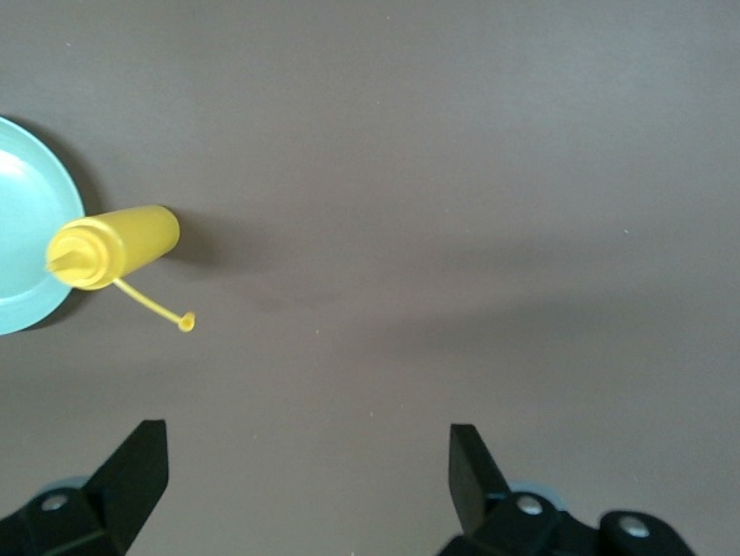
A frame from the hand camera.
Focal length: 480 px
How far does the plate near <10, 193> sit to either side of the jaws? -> Should be 28.3 centimetres left.
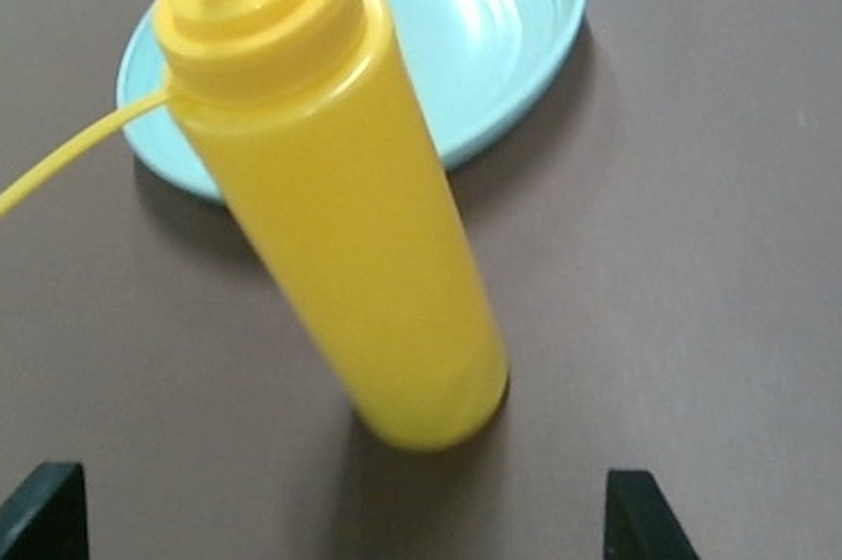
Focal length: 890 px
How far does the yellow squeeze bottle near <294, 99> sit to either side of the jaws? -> Should be 1.0 centimetres left.
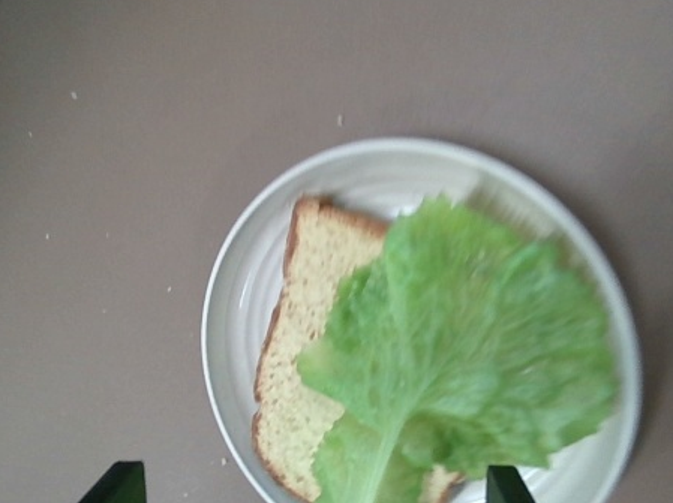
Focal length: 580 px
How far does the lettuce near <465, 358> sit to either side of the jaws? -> Should be 5.2 centimetres right.
